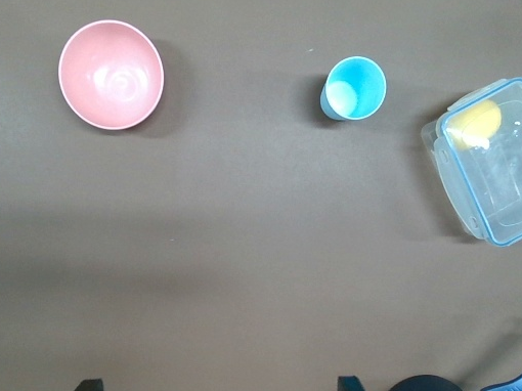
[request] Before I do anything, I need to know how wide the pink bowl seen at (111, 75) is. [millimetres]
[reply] ~132 mm
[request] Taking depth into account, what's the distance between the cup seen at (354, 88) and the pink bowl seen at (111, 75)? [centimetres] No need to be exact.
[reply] ~34 cm
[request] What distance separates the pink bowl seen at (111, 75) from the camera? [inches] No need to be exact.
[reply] ~21 in
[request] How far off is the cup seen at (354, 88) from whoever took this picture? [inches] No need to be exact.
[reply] ~22 in
